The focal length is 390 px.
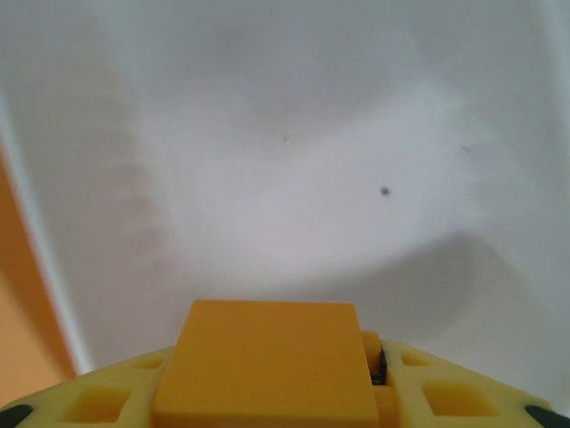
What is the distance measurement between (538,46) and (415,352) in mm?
143

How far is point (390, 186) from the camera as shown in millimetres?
169

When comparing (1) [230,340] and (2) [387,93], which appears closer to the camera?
(1) [230,340]

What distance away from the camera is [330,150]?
6.71 inches

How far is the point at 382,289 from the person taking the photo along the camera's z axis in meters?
0.175

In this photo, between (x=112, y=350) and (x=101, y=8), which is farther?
(x=101, y=8)

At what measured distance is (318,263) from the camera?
7.00 inches

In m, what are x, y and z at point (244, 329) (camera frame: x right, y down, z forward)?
(-0.008, 0.023, 0.078)

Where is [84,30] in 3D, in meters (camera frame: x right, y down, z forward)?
(-0.084, -0.077, 0.159)

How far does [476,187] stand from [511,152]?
20mm

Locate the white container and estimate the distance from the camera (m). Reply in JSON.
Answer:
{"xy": [306, 145], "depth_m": 0.171}

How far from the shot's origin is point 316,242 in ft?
0.580

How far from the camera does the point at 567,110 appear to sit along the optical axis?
0.520 ft

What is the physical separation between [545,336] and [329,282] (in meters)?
0.098

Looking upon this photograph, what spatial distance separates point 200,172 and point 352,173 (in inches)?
2.73

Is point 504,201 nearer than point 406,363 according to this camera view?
No

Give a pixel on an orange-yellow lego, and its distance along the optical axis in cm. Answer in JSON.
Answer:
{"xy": [264, 363], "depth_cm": 7.0}

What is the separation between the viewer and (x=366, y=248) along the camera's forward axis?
174mm

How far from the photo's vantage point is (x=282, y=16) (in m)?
0.165
